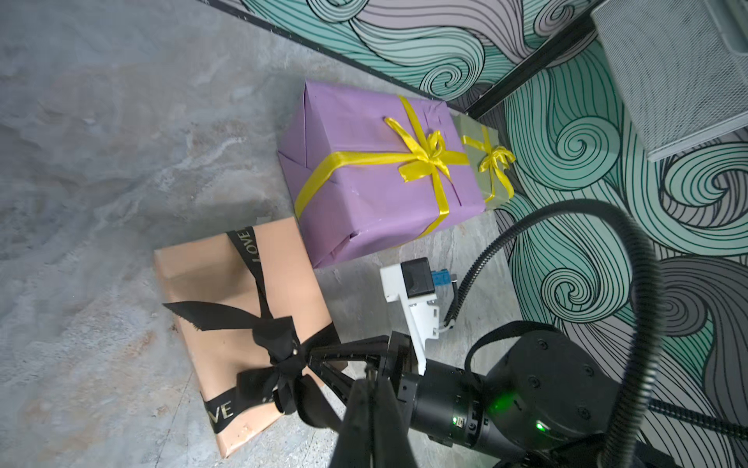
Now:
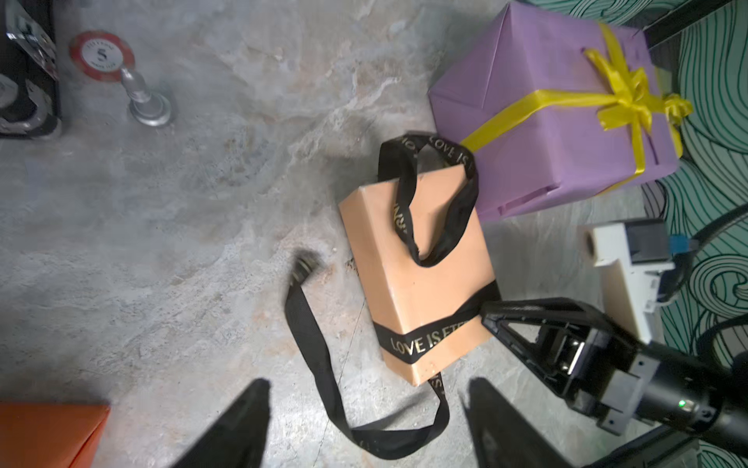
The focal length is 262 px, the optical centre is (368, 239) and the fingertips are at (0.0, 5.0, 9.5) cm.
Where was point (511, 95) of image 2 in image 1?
[319, 156]
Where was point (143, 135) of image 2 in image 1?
out of view
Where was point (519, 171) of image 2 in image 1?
[333, 221]
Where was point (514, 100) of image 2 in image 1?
[320, 160]
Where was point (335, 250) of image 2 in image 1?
[156, 316]
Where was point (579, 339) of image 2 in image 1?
[375, 368]
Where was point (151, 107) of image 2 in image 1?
out of view
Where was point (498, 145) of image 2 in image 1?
[317, 199]
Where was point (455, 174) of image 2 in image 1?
[284, 226]
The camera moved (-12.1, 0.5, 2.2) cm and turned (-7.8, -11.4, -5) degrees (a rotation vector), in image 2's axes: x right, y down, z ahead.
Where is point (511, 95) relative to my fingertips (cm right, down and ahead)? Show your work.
Same point in image 1: (319, 156)
Lens distortion: small
With the camera's turn undone = (319, 156) rotated by (7.8, 11.4, 5) degrees = (380, 114)
Parallax in x = 380 - 511 = -131 px
Pixels from centre = 380 - 368 = 12 px
Depth = (focal length * move right - pixels from centre * move ahead) / parallax = (262 * (-12.1) - 12 * 2.2) / (-131) = (-3170.2 - 26.4) / (-131) = -3196.6 / (-131) = 24.4 cm
Right of the camera ~ 13.3 cm
Down from the camera ~ -12.5 cm
From the fingertips = (right, down, depth) - fingertips = (13.3, -12.5, 24.4) - (0.0, 5.0, 9.5) = (13.3, -17.5, 14.9) cm
Between the fingers? no
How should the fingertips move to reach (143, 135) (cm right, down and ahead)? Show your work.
Same point in image 1: out of view, so can't triangulate
Estimated depth ~ 22.1 cm
Right of the camera ~ -19.0 cm
Down from the camera ~ -8.2 cm
From the fingertips = (right, down, depth) - fingertips = (-19.0, -8.2, 22.1) - (0.0, 5.0, 9.5) = (-19.0, -13.2, 12.6) cm
Between the fingers? no
